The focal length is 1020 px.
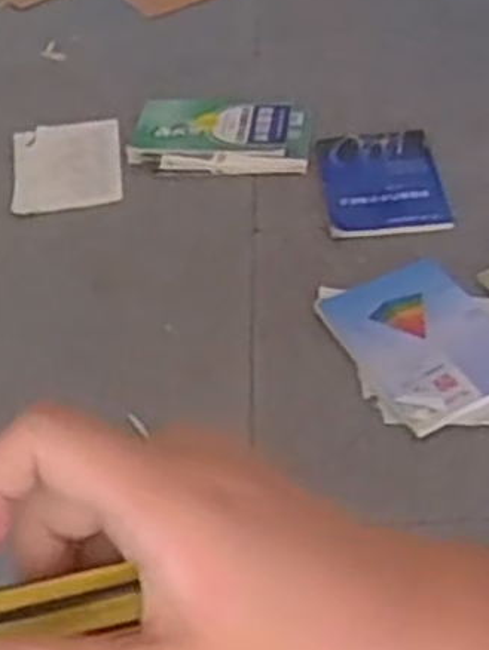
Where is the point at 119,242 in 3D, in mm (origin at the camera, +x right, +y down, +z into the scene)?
(-195, -130, 1611)

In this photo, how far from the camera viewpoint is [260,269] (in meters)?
1.52

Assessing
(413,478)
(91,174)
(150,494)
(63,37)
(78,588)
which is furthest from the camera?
(63,37)

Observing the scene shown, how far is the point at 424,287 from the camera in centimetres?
144.5

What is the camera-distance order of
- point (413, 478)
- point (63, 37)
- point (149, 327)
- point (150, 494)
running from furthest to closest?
point (63, 37) → point (149, 327) → point (413, 478) → point (150, 494)

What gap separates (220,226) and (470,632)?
1308 mm

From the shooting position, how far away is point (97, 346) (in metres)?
1.53

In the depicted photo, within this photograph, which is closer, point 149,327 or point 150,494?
point 150,494

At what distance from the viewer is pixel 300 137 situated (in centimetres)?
170.0

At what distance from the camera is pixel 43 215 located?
66.35 inches

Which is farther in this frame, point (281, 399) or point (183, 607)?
point (281, 399)

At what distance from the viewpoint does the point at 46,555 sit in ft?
0.98

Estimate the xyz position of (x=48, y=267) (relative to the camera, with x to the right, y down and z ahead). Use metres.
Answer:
(-0.301, -0.089, 1.588)

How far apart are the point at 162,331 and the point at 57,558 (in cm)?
118.6

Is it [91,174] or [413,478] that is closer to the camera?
[413,478]

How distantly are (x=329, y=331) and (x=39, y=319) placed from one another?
0.44 m

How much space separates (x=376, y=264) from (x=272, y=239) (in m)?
0.17

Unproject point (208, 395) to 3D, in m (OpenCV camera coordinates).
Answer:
(-0.047, 0.092, 1.358)

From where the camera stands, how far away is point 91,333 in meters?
1.54

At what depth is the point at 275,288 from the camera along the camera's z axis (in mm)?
1493

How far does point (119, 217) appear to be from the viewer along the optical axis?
1651 millimetres

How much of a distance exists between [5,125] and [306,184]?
57.0cm

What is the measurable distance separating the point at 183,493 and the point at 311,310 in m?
1.21
